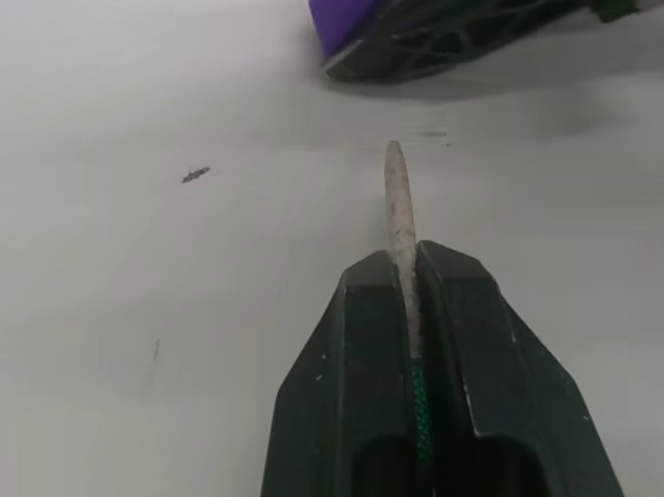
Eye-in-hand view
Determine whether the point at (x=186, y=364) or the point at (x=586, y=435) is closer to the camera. Looks like the point at (x=586, y=435).
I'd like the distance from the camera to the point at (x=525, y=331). It's about 7.1 cm away.
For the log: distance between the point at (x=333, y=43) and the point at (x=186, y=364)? They're about 9.1 cm apart.
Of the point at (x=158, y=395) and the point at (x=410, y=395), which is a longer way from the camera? It would be the point at (x=158, y=395).
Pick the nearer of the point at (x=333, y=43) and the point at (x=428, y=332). That's the point at (x=428, y=332).
